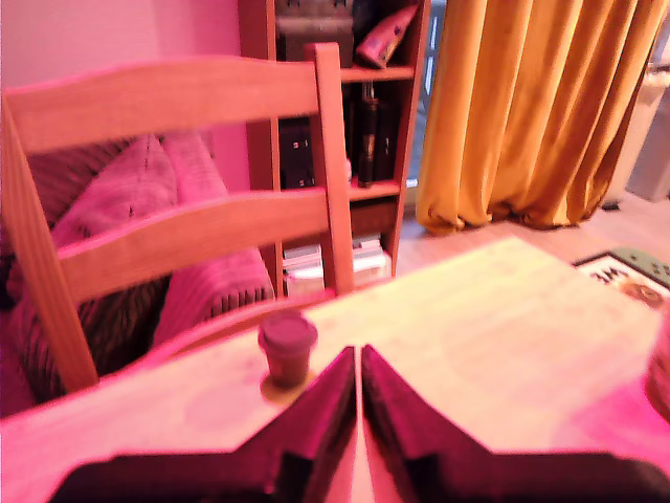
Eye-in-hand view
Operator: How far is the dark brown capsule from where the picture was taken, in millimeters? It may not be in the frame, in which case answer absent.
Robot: 276
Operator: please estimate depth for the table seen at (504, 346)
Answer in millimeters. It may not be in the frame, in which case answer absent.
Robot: 341
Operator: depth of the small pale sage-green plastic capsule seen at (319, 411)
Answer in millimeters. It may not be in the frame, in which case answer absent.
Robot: absent
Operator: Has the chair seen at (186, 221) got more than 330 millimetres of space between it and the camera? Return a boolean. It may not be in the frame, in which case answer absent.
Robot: true
